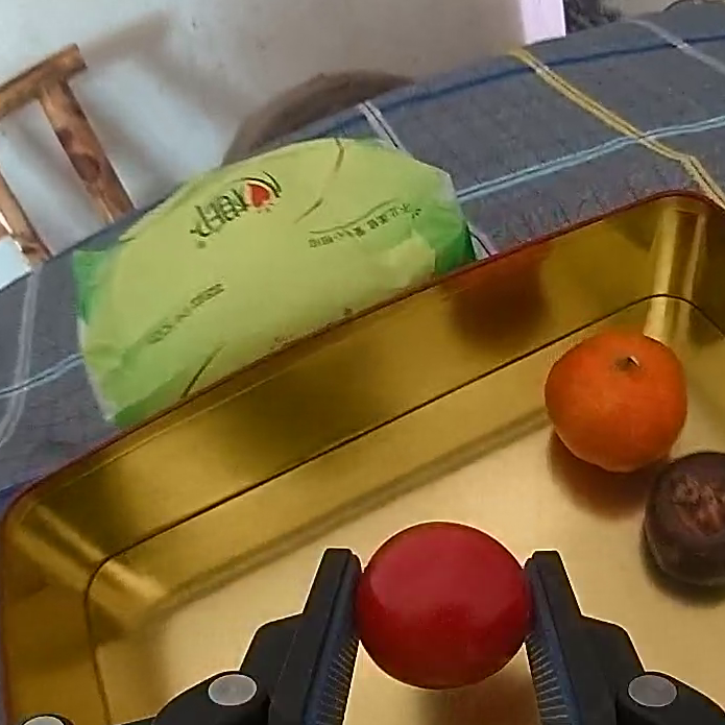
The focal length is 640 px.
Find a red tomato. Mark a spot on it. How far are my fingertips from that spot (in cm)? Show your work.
Where the fingertips would meet: at (442, 574), depth ≈ 12.9 cm
Red tomato: at (443, 608), depth ≈ 9.9 cm
Forward = object depth − fingertip depth = 9.9 − 12.9 = -3.0 cm
Right of the fingertips ≈ 0.0 cm
Down from the fingertips ≈ -0.3 cm
Distance = √(forward² + right² + down²) = √((-3.0)² + 0.0² + (-0.3)²) = 3.0 cm
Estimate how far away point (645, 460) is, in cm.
16.6
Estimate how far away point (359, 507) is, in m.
0.196
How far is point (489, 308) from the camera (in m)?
0.187
